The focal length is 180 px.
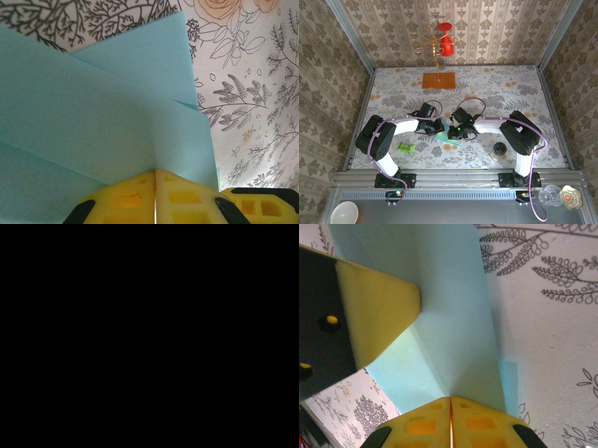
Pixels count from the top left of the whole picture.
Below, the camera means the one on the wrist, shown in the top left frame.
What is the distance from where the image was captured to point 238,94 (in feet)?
0.38

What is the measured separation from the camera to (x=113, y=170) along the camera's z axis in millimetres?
76

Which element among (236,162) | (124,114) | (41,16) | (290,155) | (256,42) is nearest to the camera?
(41,16)

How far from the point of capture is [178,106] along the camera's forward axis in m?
0.09

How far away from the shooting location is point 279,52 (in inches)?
5.01

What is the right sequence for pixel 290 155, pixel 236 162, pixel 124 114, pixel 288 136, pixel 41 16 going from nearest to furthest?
1. pixel 41 16
2. pixel 124 114
3. pixel 236 162
4. pixel 288 136
5. pixel 290 155

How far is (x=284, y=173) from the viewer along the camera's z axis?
23.6 centimetres

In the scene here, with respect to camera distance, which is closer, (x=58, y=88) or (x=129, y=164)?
(x=58, y=88)

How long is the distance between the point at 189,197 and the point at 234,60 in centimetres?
7.6

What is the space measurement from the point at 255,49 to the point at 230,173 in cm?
9.3

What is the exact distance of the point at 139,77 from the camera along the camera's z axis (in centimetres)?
7.0

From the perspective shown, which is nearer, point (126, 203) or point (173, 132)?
point (126, 203)

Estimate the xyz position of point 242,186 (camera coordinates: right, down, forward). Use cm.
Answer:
(8.5, 6.9, 16.7)

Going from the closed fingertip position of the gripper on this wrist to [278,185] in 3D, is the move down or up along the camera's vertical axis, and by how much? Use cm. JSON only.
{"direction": "down", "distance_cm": 6.3}

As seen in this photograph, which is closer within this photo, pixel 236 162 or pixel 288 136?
pixel 236 162

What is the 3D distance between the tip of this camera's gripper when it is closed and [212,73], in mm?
62

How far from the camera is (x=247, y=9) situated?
9.4 centimetres

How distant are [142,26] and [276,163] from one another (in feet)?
0.72

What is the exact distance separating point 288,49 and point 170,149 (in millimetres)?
120

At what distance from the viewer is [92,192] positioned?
0.07m

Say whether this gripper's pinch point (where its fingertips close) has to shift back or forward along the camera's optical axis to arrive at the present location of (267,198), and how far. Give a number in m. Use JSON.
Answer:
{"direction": "forward", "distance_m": 0.017}

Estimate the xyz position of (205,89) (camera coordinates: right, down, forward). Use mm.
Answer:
(28, -12, 95)

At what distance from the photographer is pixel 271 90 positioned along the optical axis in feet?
0.46

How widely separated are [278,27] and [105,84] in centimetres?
12.1

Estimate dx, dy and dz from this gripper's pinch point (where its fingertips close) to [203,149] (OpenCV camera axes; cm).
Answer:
(2.9, -1.2, 1.3)

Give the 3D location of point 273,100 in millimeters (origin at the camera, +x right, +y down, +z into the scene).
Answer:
(99, -10, 146)

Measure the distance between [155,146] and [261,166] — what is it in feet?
0.49
